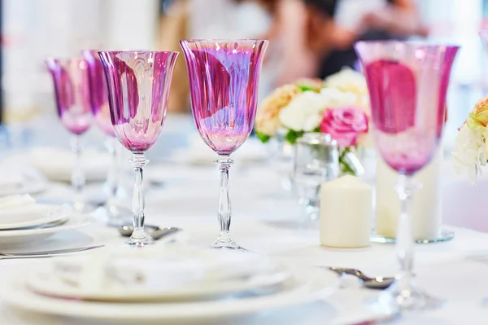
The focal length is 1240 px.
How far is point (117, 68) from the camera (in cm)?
116.7
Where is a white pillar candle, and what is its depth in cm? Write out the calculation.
Position in the image: (420, 202)
Endpoints: (377, 234), (442, 154)
Span in the image = √((442 − 377)² + (234 − 154)²) = 103 px
Actual span ≈ 10.4 cm
Depth = focal length × actual span ÷ span in the image = 1240 × 10.4 ÷ 103 = 125.2 cm
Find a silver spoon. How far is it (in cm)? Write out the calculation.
Position in the image: (365, 278)
Endpoints: (328, 267), (389, 285)
Span in the image = √((389 − 328)² + (285 − 267)²) = 64 px
Actual span ≈ 5.2 cm
Depth = focal length × actual span ÷ span in the image = 1240 × 5.2 ÷ 64 = 100.8 cm
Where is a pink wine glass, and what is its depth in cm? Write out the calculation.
Position in the image: (406, 136)
Endpoints: (406, 43), (406, 309)
Span in the image = 309 − 43 = 266 px
Actual span ≈ 21.1 cm
Depth = focal length × actual span ÷ span in the image = 1240 × 21.1 ÷ 266 = 98.4 cm
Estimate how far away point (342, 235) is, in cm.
121.3
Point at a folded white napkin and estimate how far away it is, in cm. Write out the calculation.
Position in the image: (161, 269)
Endpoints: (57, 272), (275, 265)
Span in the image = √((275 − 57)² + (272 − 265)²) = 218 px
Actual span ≈ 15.9 cm
Depth = focal length × actual span ÷ span in the image = 1240 × 15.9 ÷ 218 = 90.4 cm
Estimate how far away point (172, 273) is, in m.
0.895
